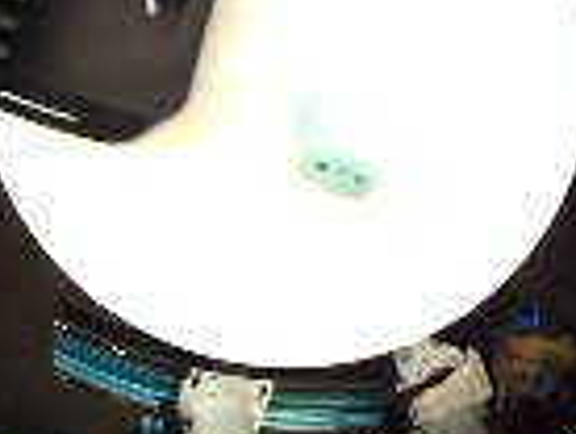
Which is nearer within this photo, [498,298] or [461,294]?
[461,294]

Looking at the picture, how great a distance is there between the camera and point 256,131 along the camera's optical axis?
364 millimetres

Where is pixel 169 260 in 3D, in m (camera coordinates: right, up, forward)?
(-0.144, -0.062, 0.405)

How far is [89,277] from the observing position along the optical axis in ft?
1.325

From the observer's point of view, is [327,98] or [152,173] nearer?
[327,98]

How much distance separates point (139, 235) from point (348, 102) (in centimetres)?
29.6

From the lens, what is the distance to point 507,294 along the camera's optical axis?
1486 mm

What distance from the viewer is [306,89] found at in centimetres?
35.3

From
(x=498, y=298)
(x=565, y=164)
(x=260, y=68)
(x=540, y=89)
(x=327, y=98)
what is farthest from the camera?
(x=498, y=298)

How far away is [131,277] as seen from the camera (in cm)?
40.8

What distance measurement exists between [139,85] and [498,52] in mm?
512

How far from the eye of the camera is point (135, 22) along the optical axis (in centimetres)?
30.7

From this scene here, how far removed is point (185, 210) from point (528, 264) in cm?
174.4

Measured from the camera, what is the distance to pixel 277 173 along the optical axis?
15.07 inches

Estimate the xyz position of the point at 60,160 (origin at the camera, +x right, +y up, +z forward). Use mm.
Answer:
(-284, 38, 354)

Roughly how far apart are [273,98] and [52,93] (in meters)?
0.267

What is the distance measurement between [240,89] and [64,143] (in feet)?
0.768

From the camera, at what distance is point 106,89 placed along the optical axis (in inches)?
13.01

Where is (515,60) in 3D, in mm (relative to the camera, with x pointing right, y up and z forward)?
(361, 207, 369)

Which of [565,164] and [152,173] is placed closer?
[152,173]

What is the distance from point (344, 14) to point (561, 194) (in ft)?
1.641

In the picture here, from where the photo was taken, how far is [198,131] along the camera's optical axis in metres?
0.357

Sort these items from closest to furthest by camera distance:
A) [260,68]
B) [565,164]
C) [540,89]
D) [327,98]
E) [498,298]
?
[327,98]
[260,68]
[540,89]
[565,164]
[498,298]
